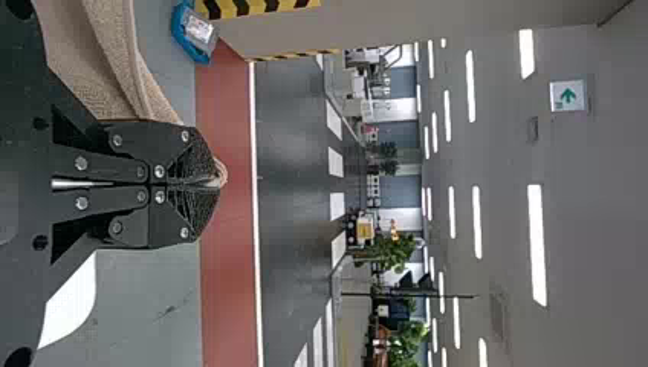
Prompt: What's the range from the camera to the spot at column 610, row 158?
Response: about 229 cm

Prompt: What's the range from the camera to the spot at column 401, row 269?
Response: about 846 cm

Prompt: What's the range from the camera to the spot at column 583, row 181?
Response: about 263 cm

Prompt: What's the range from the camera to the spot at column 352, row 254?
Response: about 819 cm

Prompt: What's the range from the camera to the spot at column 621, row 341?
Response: about 228 cm

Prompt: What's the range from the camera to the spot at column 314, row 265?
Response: about 494 cm

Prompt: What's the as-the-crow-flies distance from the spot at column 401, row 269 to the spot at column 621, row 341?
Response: about 628 cm

